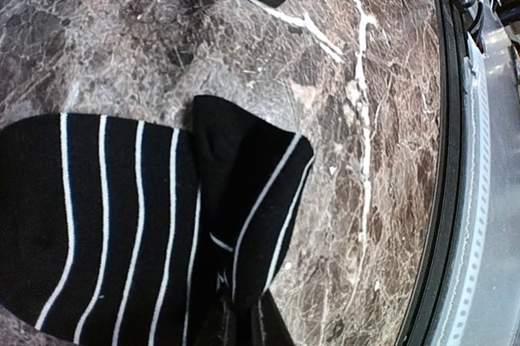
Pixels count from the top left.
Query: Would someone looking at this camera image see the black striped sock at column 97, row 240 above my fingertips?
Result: yes
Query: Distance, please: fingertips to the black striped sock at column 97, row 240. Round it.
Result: ~0.05 metres
